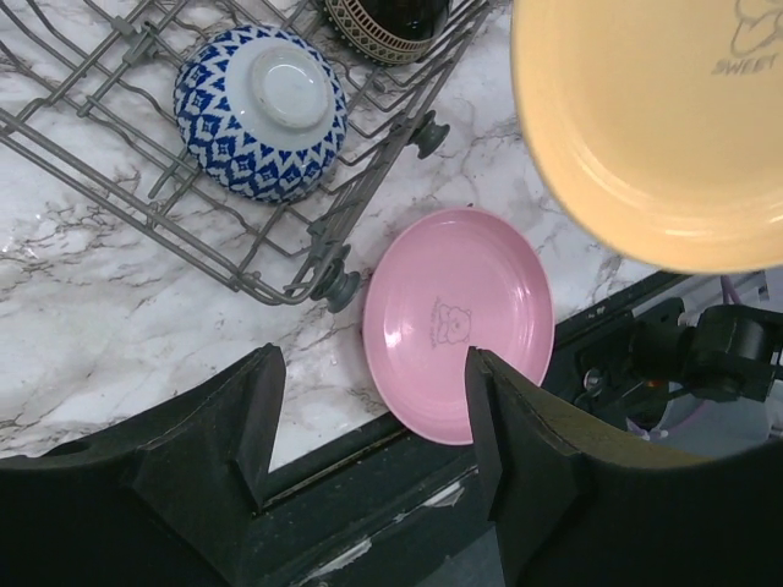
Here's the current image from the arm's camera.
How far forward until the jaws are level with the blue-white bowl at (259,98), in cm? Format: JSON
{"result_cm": 18.4}
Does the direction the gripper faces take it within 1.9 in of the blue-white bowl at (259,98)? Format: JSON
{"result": false}
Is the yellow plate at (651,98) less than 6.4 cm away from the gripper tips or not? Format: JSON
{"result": false}
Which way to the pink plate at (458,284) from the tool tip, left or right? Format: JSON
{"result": "right"}
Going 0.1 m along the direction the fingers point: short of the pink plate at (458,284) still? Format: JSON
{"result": true}
